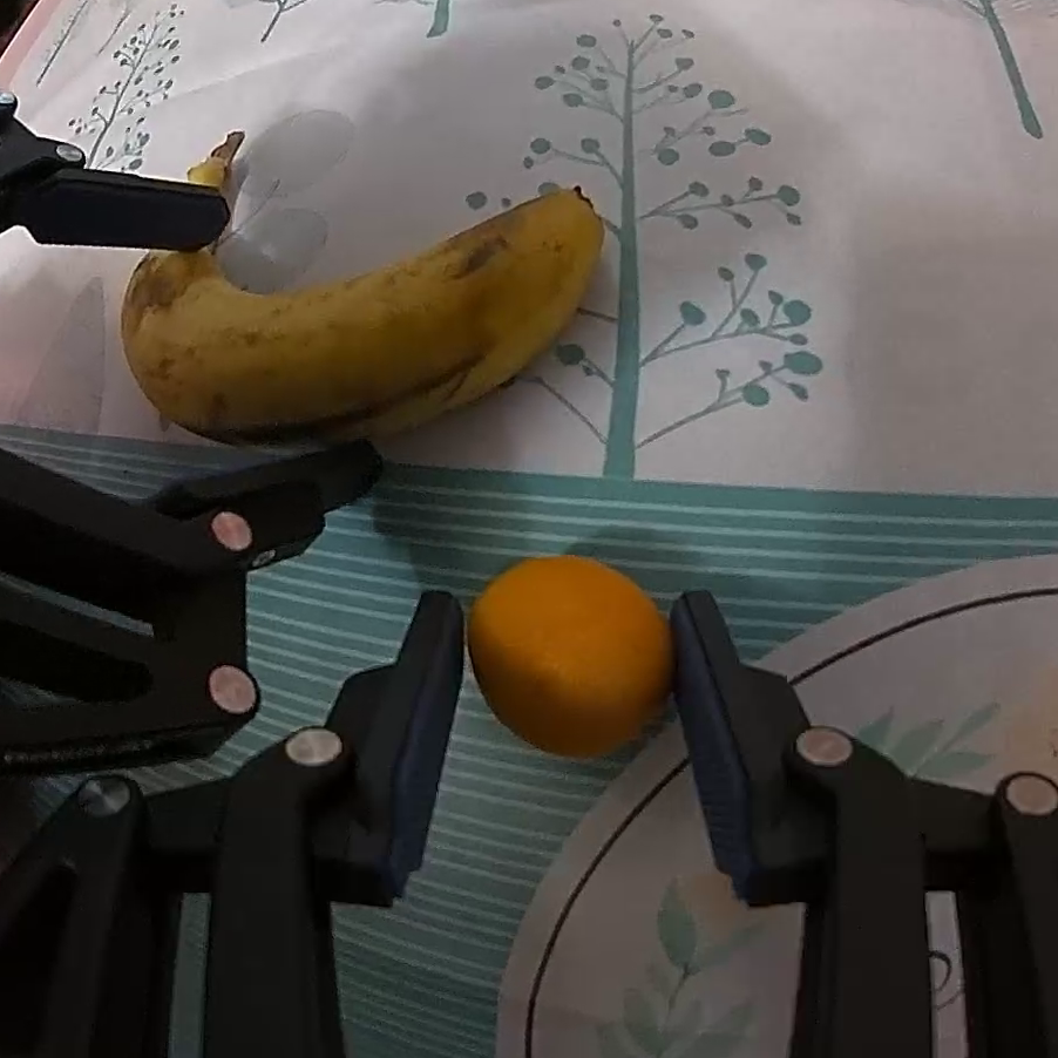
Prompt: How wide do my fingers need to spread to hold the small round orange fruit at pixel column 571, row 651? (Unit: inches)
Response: 1.4 in.

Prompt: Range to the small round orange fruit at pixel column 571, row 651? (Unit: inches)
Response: 4.2 in.

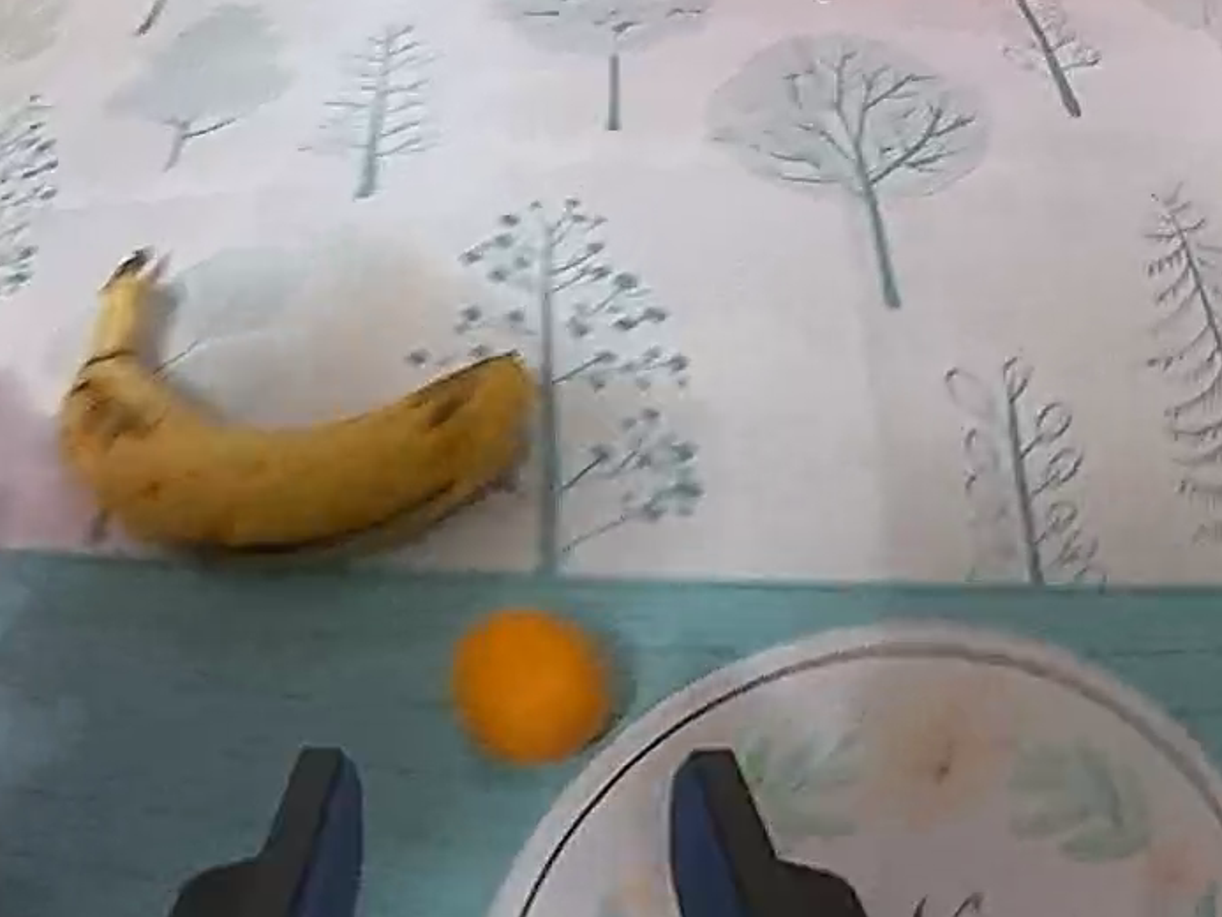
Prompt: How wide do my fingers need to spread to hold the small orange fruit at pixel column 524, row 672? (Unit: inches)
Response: 1.4 in.

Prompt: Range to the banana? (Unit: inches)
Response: 10.4 in.

